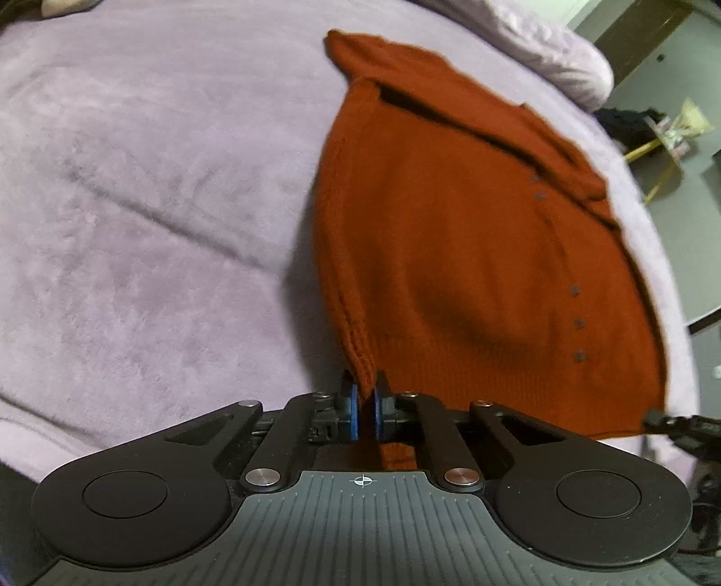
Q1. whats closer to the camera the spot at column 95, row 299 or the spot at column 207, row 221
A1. The spot at column 95, row 299 is in front.

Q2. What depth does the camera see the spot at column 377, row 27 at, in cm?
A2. 39.7 cm or so.

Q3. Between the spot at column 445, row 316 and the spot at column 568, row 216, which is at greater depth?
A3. The spot at column 568, row 216, I'd say.

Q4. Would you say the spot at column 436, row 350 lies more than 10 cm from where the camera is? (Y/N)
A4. Y.

